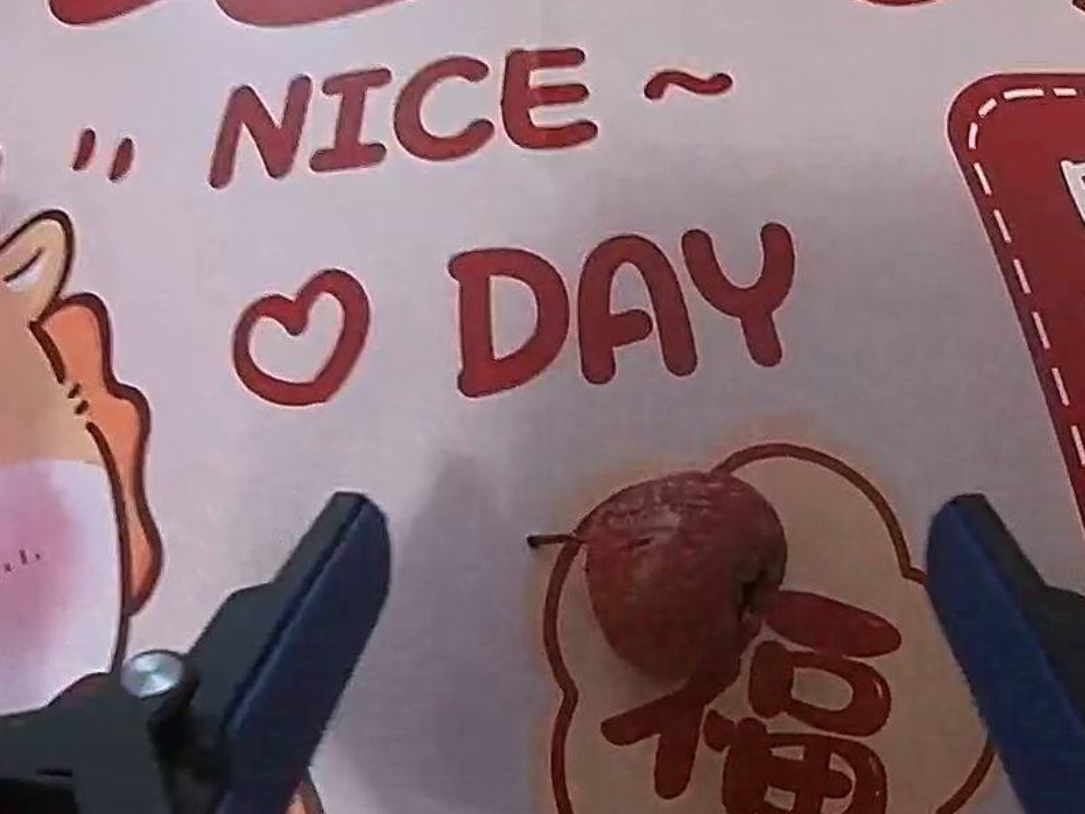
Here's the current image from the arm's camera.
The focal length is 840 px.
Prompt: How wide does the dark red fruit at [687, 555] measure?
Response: around 0.031 metres

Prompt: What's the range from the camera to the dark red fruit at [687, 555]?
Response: around 0.113 metres

